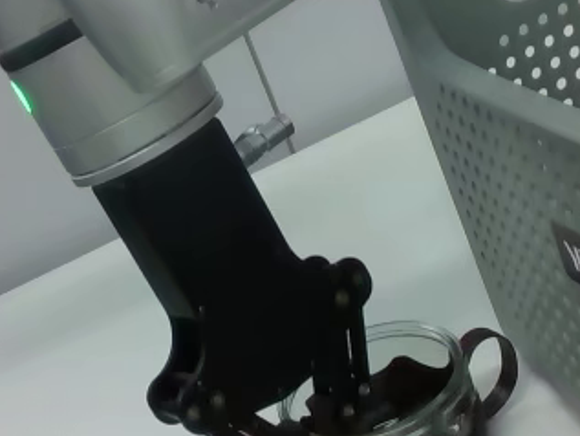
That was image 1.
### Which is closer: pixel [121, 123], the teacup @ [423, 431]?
pixel [121, 123]

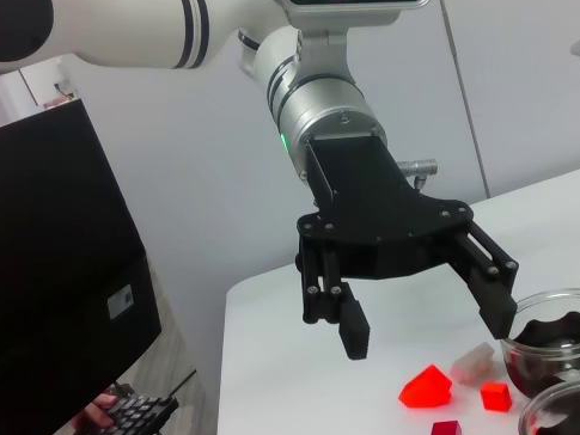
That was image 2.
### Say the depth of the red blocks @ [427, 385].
roughly 48.2 cm

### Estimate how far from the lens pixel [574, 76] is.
roughly 77.6 cm

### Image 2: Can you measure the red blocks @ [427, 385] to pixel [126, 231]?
roughly 58.9 cm

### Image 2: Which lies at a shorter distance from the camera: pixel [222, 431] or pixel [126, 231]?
pixel [222, 431]

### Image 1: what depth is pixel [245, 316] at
roughly 37.0 cm

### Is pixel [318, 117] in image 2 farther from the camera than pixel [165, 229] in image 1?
yes

